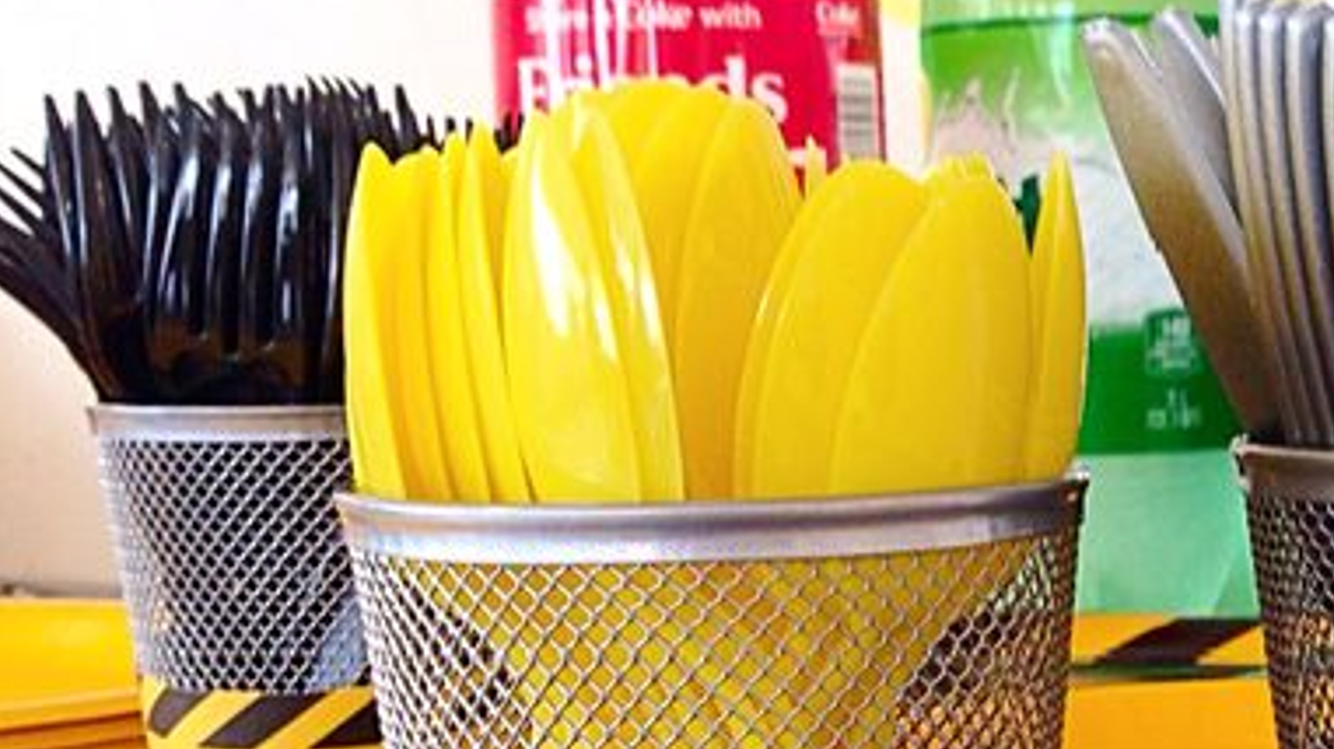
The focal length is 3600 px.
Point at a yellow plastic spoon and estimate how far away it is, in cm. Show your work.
Location: (726, 285)
Edge pixels: (695, 498), (754, 103)
Size in pixels = sqrt((754 - 695)^2 + (498 - 103)^2) = 399 px
Physical size: about 5.0 cm
Depth = focal length * physical size / size in pixels = 3600 * 5.0 / 399 = 45.1 cm
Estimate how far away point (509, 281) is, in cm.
43.6
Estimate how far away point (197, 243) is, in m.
0.60
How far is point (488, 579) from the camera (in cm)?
43.7
